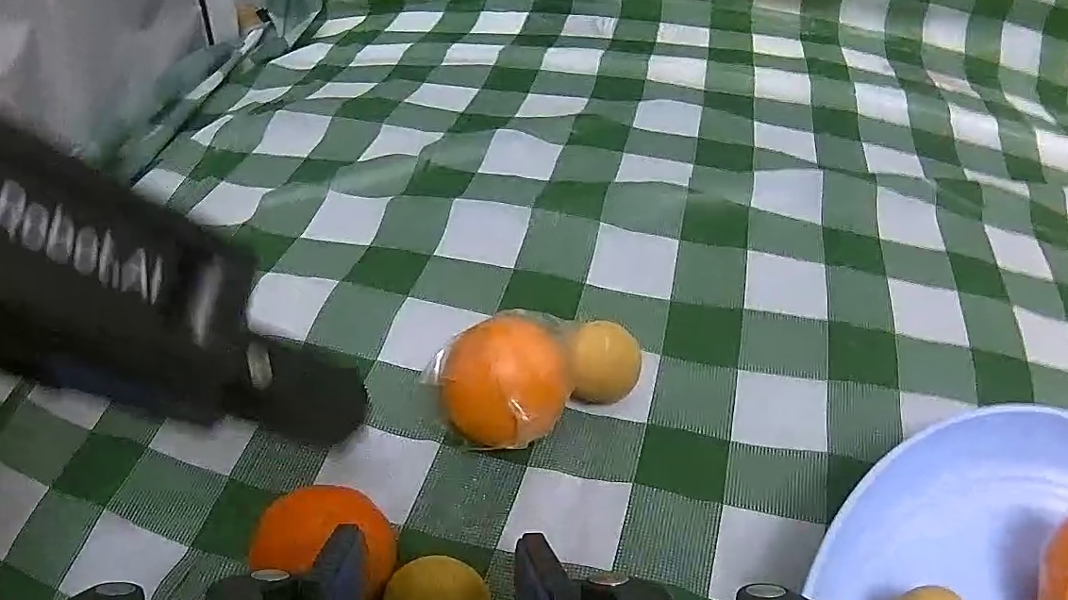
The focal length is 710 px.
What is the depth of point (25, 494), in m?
0.216
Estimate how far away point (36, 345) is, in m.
0.068
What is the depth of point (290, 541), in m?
0.171
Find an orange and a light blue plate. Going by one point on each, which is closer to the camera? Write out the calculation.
Orange: pixel (507, 376), depth ≈ 20.1 cm
Light blue plate: pixel (963, 505), depth ≈ 17.0 cm
Depths: 17.0 < 20.1
Closer to the camera: light blue plate
